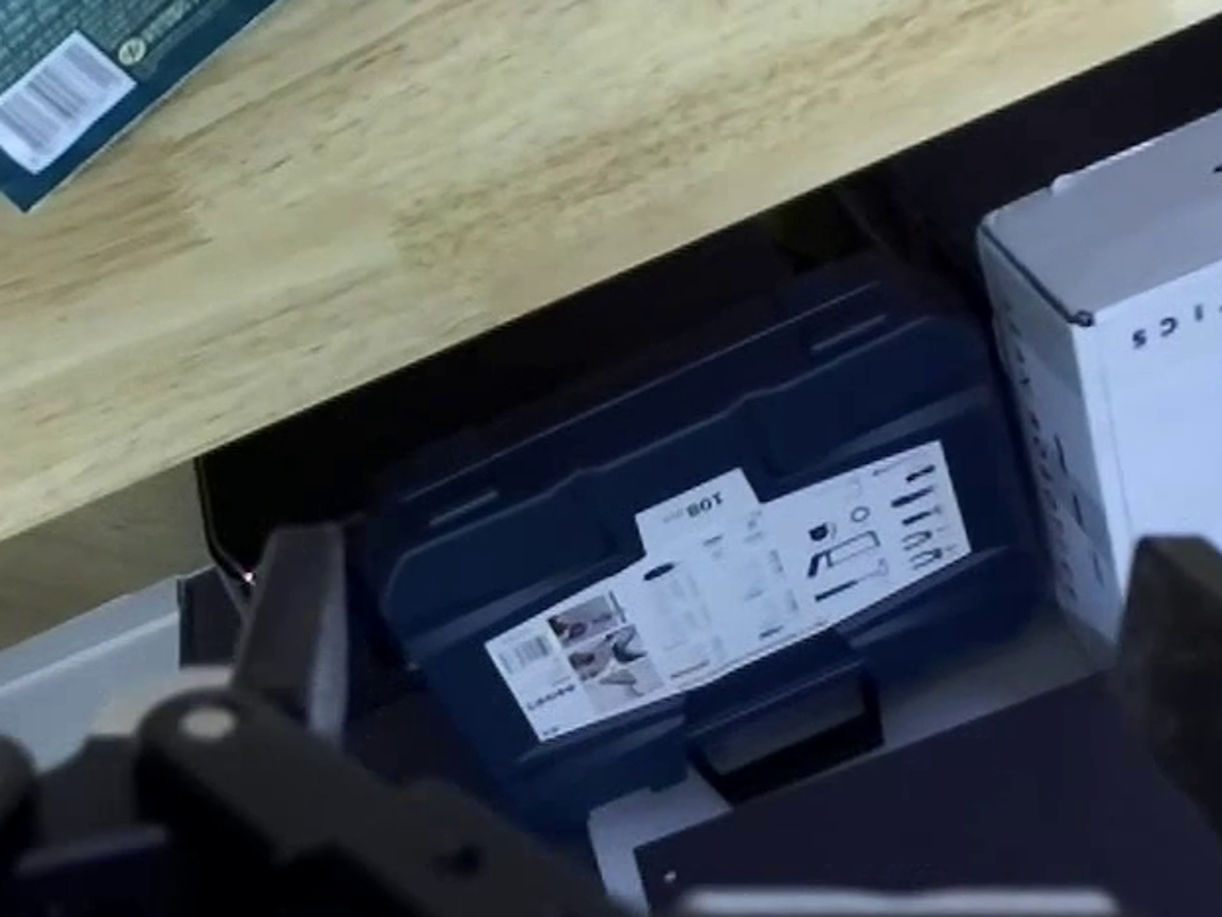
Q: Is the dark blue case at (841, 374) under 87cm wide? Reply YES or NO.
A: YES
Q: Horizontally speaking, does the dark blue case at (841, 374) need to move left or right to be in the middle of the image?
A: left
